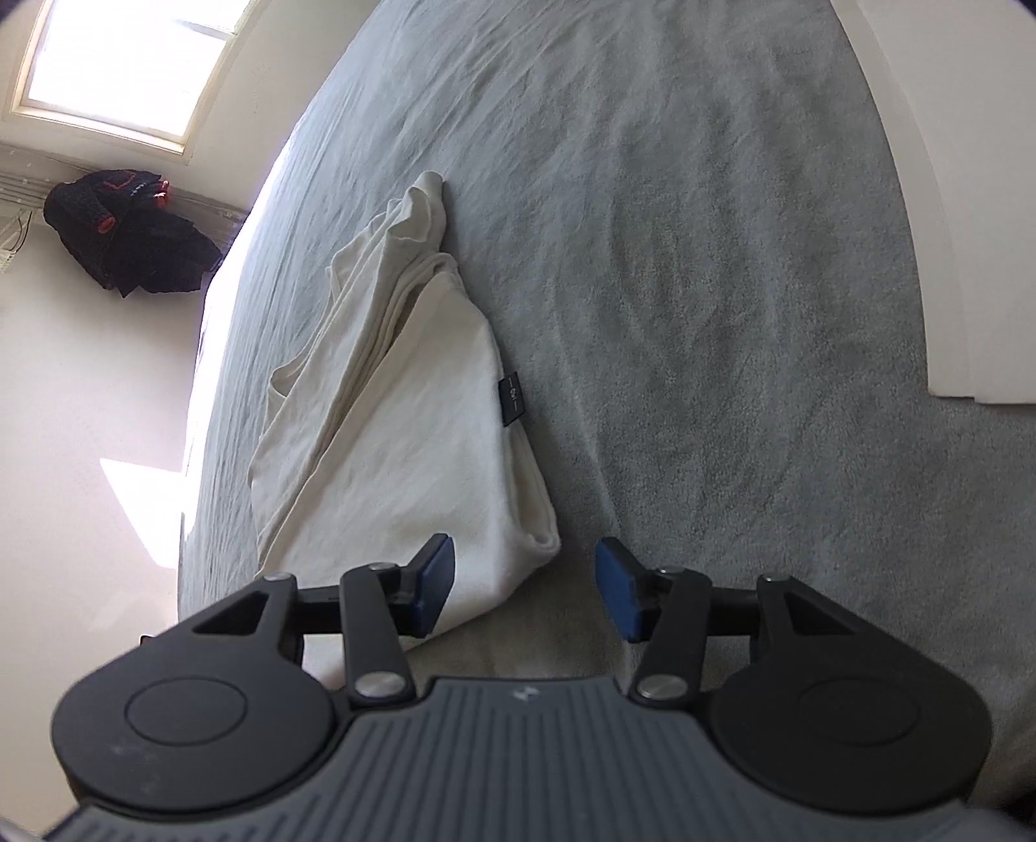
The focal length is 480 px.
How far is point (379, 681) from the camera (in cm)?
5.6
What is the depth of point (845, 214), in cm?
10.7
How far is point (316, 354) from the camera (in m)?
0.360
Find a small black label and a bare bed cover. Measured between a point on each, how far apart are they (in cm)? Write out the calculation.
Small black label: at (511, 402), depth ≈ 19.2 cm
Bare bed cover: at (711, 292), depth ≈ 14.0 cm
Offset across the image ≈ 7.2 cm
Depth offset = 19.2 − 14.0 = 5.2 cm
Total distance = √(offset across the image² + depth offset²) = √(7.2² + 5.2²) = 8.9 cm
